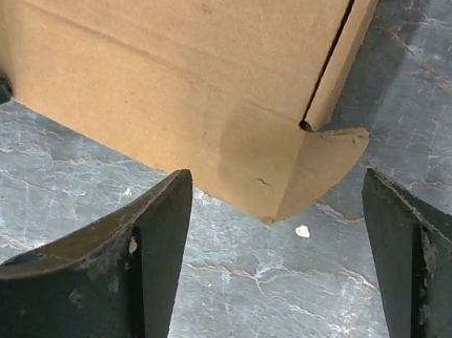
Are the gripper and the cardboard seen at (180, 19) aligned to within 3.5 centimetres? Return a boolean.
false
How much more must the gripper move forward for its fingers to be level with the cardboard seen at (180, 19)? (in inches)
Approximately 1.9 inches.
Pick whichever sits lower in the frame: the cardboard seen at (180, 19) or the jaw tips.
The jaw tips.
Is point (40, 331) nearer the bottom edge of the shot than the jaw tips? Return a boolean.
True.
